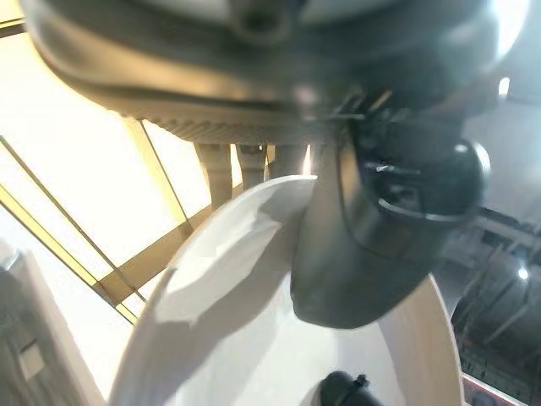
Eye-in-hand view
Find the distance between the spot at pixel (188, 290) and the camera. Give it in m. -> 0.083
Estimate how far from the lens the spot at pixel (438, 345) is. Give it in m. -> 0.146
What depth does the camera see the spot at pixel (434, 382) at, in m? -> 0.149
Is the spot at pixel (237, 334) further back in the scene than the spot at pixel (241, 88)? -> yep
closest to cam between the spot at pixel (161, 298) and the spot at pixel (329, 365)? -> spot at pixel (161, 298)
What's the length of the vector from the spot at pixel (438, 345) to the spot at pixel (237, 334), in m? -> 0.115
